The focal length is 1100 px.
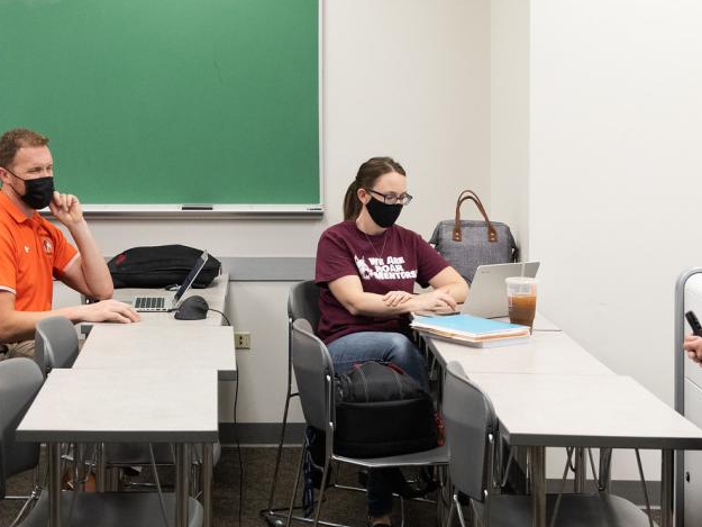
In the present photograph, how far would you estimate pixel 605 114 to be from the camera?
4206 millimetres

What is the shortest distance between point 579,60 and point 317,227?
1.41m

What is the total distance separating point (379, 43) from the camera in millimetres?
4910

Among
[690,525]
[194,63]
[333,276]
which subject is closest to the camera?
[690,525]

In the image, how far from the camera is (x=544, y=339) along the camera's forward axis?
11.6 ft

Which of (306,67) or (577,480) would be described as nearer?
(577,480)

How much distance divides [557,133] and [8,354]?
7.11ft

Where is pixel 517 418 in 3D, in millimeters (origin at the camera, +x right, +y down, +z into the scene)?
(379, 355, 2551)

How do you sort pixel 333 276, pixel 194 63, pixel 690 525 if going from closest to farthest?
1. pixel 690 525
2. pixel 333 276
3. pixel 194 63

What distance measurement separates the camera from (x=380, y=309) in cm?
369

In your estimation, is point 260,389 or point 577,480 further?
point 260,389

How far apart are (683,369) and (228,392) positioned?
2.34 metres

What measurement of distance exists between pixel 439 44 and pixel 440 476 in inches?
82.5

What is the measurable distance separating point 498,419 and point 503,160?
7.55 ft

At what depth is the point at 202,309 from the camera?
382 cm

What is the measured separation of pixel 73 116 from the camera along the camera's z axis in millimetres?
4804

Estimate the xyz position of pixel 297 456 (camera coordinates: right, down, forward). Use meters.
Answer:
(-0.24, 0.86, 4.87)

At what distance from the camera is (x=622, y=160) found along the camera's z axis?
4221 mm

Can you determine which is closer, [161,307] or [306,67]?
[161,307]

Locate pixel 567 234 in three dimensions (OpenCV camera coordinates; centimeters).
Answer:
(82, -11, 423)

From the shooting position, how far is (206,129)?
4857mm

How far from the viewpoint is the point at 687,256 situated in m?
4.25

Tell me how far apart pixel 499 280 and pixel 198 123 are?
1.78 m
